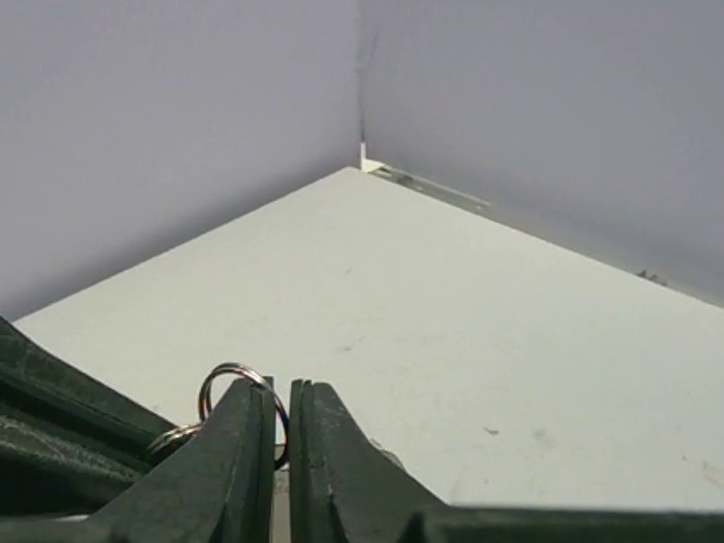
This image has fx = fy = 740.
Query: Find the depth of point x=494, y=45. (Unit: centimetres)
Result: Approximately 83.6 cm.
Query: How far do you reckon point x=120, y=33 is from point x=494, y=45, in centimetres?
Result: That's roughly 40.1 cm.
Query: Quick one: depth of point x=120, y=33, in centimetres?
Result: Its depth is about 73.3 cm.
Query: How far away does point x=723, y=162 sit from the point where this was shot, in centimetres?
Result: Approximately 71.4 cm.
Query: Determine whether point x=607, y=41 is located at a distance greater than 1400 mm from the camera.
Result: no
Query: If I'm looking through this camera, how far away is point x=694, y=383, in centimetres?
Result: It's about 63.6 cm away.
